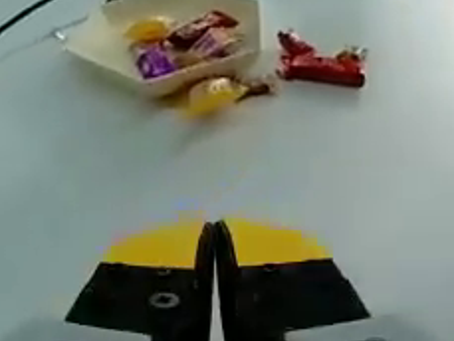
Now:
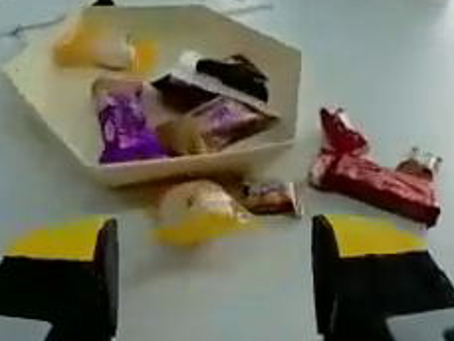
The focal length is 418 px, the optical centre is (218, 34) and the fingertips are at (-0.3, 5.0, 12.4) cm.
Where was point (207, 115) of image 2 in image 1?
[202, 47]
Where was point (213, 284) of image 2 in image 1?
[229, 134]
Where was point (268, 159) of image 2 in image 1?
[248, 64]
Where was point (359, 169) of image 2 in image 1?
[309, 61]
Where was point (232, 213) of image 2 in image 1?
[232, 91]
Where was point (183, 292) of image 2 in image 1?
[212, 141]
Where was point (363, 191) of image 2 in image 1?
[312, 73]
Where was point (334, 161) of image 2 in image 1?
[291, 60]
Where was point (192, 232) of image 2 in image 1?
[210, 103]
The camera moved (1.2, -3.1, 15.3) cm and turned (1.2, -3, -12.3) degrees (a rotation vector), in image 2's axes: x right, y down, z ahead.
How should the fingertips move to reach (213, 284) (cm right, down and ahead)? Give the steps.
In image 1: (229, 134)
Lens distortion: too large to triangulate
Depth by eye ≈ 17.2 cm
Right of the camera ≈ -0.3 cm
Down from the camera ≈ 11.8 cm
Offset = (right, down, depth) - fingertips = (-0.3, 11.8, 17.2) - (-0.3, 5.0, 12.4) = (0.0, 6.8, 4.8) cm
Between the fingers? no
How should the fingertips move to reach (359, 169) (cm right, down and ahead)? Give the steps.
In image 1: (309, 61)
Lens distortion: too large to triangulate
Depth by eye ≈ 23.7 cm
Right of the camera ≈ 8.7 cm
Down from the camera ≈ 8.3 cm
Offset = (right, down, depth) - fingertips = (8.7, 8.3, 23.7) - (-0.3, 5.0, 12.4) = (9.0, 3.3, 11.3) cm
Between the fingers? no
